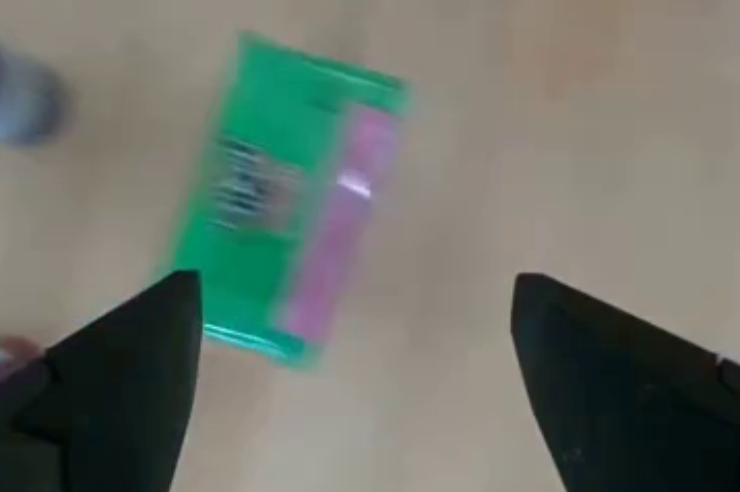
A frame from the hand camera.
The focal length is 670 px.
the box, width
about 0.04m

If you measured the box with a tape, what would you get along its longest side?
about 0.07m

